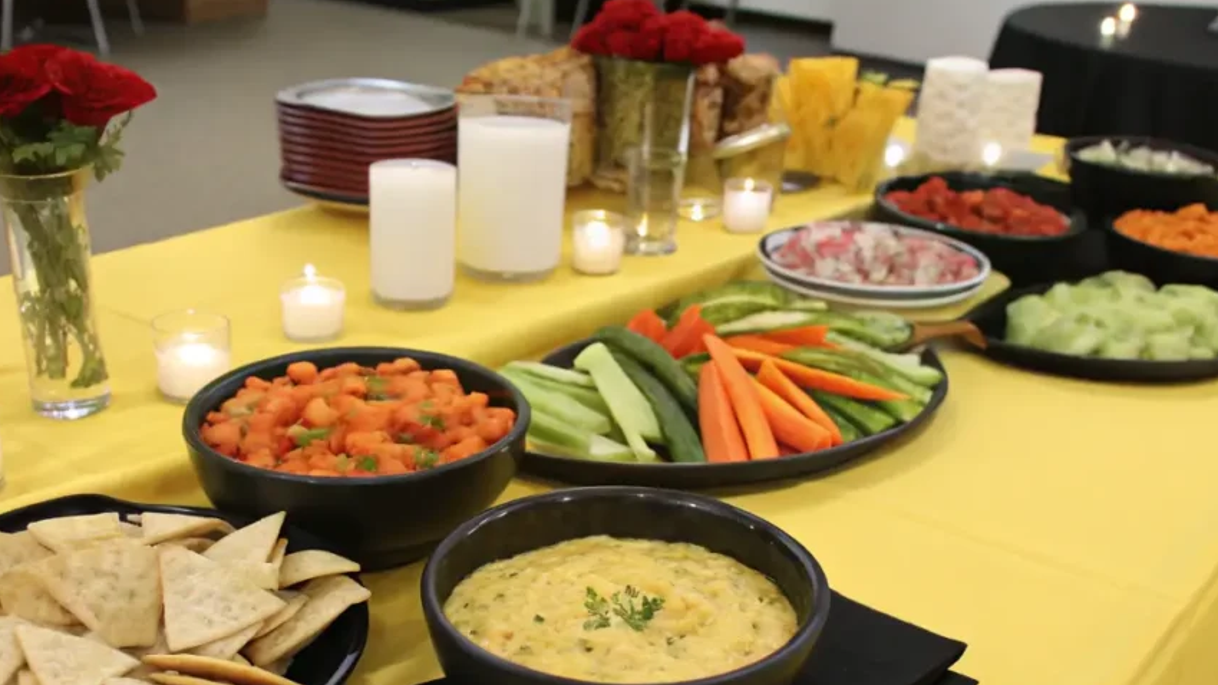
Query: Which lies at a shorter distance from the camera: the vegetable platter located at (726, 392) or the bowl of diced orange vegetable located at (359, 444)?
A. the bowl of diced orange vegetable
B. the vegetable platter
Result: A
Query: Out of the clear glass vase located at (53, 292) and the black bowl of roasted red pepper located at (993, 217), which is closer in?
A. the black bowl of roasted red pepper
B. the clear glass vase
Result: B
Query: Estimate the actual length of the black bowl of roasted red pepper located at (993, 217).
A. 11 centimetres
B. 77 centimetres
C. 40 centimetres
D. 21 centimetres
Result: D
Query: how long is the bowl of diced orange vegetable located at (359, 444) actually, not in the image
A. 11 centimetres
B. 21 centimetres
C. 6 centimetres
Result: B
